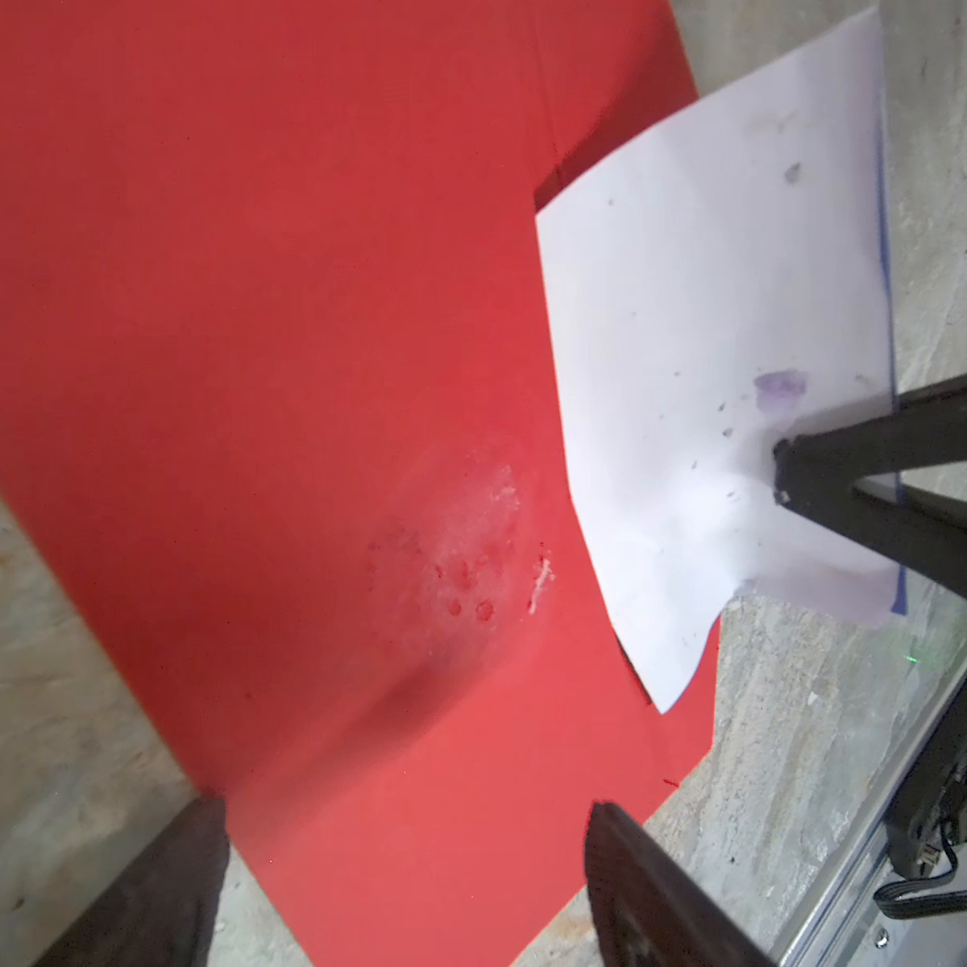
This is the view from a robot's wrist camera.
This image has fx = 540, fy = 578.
**How far does the hand have to reach forward to get level with the sheet near [712, 243]?**
~6.9 cm.

**how far should the hand go to the side and up or down to be in front of the sheet near [712, 243]**
Right: 6.9 cm / up: 8.4 cm.

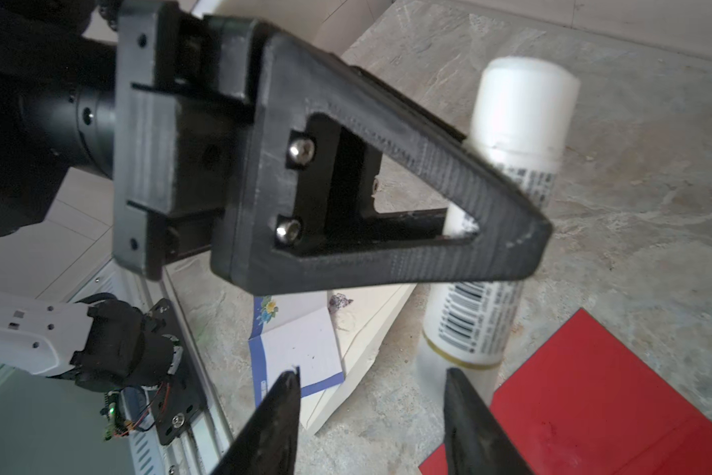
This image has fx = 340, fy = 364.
**How far does the hand have to reach forward to get level with the white glue stick?**
~1.9 cm.

**how far should the hand go to the side and up or down to be in front of the white glue stick**
Right: 4.0 cm / up: 7.1 cm.

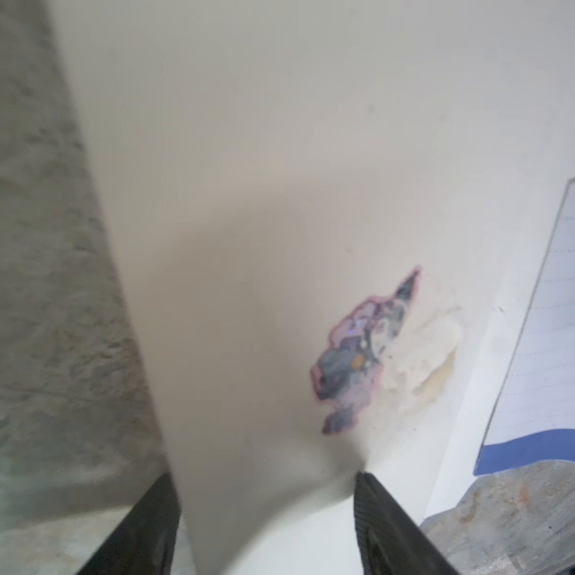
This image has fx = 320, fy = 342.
**How far does the hand have to reach forward to get level with the sticker near [346, 372]?**
~1.3 cm.

**how far should the hand go to the side and up or down to be in front of the sticker near [346, 372]**
Right: 2.4 cm / up: 3.0 cm.

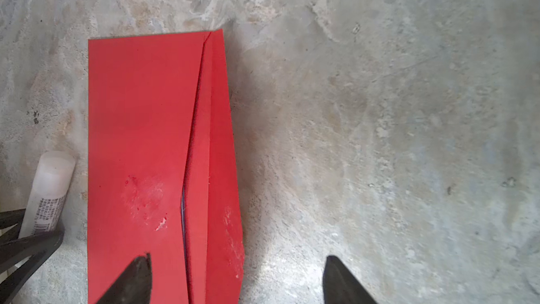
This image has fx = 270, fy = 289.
**How far does the hand have to reach forward to get level with the red envelope?**
~9.3 cm.

